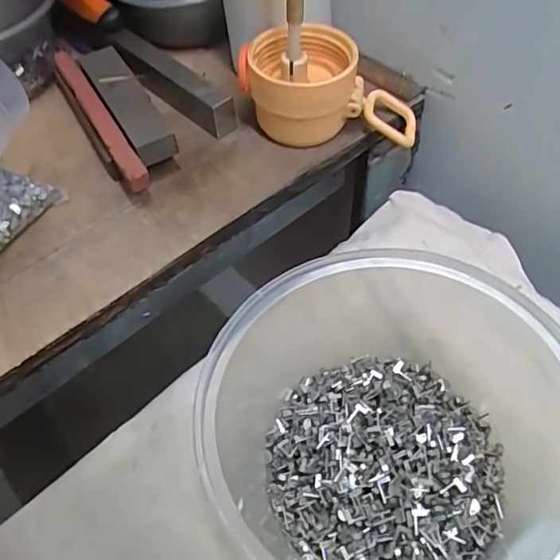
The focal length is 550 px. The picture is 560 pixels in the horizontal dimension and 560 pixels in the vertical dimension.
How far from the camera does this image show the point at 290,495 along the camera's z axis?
0.799 feet

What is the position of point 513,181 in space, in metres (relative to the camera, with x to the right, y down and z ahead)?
(0.170, -0.072, 0.402)

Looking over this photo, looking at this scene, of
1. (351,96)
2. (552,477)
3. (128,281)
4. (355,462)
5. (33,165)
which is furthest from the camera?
(33,165)

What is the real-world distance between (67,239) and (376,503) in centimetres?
21.6

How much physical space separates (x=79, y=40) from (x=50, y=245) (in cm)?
18.8

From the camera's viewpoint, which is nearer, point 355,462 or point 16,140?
point 355,462

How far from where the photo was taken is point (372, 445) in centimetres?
23.9

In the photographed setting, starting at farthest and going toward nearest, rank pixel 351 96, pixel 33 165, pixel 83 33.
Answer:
pixel 83 33, pixel 33 165, pixel 351 96

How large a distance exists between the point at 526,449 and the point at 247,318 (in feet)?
0.425

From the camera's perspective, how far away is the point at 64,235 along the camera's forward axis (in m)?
0.317

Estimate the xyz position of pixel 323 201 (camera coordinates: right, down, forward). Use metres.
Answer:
(0.032, -0.058, 0.406)

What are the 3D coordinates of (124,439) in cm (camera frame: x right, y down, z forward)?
(-7.9, 8.1, 27.8)

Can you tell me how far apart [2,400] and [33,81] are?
0.730 feet

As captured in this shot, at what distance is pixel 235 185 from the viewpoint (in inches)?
12.99

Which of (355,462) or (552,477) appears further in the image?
(355,462)

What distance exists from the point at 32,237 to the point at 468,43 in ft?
0.933

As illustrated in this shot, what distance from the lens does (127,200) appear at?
33.0 cm

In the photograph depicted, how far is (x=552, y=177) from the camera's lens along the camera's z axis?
40.1 centimetres

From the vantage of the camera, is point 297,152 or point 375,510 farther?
point 297,152

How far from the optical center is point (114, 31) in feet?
1.293

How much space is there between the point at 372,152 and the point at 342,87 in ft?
0.195

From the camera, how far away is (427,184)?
417mm

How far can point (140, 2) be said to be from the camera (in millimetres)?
376
